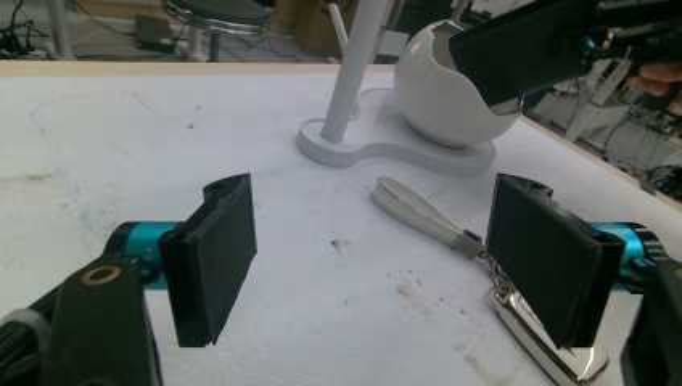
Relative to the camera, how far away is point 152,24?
77.58 inches

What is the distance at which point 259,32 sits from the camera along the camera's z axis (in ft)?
3.529

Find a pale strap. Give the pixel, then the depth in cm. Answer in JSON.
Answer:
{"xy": [410, 206], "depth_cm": 25.6}

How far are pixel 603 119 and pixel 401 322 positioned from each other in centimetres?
307.4

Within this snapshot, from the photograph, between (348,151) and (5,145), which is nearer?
(5,145)

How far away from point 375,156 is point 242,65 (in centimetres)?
20.4

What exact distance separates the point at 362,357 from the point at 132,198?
0.158 metres

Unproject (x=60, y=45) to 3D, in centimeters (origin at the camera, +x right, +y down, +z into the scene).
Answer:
(-112.7, -59.1, 139.0)

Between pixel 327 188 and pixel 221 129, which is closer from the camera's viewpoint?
pixel 327 188

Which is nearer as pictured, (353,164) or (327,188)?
(327,188)

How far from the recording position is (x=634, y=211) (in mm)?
416

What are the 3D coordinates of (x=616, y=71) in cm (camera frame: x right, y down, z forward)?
(178.8, -78.9, 224.6)

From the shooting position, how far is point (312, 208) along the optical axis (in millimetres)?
246

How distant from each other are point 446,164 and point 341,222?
14.7cm

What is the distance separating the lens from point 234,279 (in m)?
0.086

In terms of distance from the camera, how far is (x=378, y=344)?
0.585 feet

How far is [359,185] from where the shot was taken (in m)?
0.284

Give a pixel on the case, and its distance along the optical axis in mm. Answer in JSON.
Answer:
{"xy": [439, 105], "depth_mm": 319}

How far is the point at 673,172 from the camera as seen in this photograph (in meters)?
2.368
